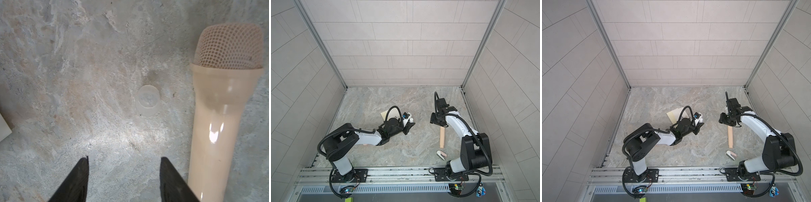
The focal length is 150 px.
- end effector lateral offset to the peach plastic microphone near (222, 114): 8.2 centimetres right
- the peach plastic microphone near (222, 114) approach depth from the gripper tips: 3.1 centimetres
